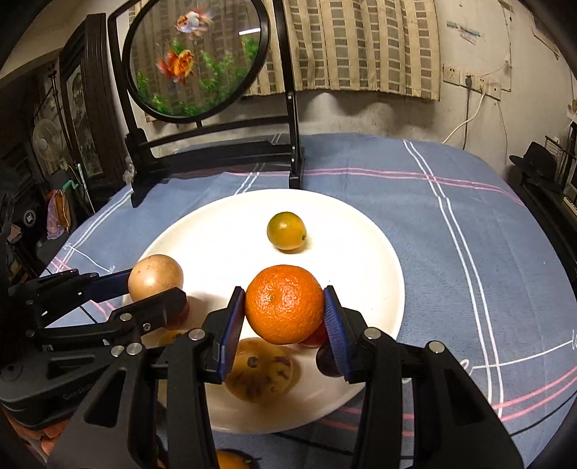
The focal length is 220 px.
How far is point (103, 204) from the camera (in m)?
1.259
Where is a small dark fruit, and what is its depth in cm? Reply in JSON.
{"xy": [326, 359], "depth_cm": 11.8}
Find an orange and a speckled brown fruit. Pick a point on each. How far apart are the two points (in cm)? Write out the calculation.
Orange: pixel (285, 305), depth ≈ 10.6 cm
Speckled brown fruit: pixel (260, 368), depth ≈ 11.3 cm
Gap across the image ≈ 4.6 cm
Depth gap = 11.3 − 10.6 = 0.7 cm
Straight-line distance = √(gap across the image² + depth gap²) = √(4.6² + 0.7²) = 4.7 cm
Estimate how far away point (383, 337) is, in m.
0.073
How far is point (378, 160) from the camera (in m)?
0.357
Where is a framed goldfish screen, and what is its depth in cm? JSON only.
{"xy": [197, 54], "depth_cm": 25.4}
